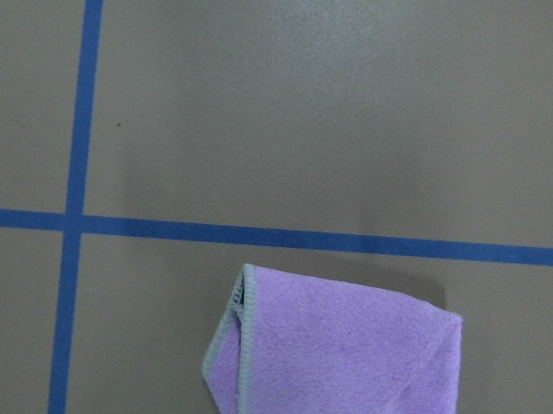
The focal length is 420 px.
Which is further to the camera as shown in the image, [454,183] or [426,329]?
[454,183]

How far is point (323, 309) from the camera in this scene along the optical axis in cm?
21.0

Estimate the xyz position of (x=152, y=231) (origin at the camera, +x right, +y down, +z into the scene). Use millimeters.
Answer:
(-70, 14, 238)

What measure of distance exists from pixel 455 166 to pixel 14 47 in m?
0.26

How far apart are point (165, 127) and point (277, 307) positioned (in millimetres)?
119

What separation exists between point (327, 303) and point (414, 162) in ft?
0.31

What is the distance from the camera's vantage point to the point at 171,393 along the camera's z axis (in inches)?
9.38

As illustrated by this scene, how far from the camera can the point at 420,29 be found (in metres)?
0.24

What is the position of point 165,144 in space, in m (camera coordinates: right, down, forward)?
(-0.063, -0.035, 0.239)

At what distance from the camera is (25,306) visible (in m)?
0.24

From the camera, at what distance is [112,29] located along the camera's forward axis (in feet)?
0.79

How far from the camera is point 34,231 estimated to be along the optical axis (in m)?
0.24

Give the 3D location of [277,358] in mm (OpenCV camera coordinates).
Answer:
(1, 74, 206)

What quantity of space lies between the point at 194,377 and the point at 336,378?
8.4 centimetres

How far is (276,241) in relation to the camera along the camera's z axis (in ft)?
0.78

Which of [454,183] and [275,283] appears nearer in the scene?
[275,283]

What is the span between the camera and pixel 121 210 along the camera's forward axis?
239 millimetres

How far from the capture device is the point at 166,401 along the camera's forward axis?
238 millimetres

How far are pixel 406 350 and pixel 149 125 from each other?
0.18 meters

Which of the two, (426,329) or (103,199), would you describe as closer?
(426,329)

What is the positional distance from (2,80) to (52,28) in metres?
0.04
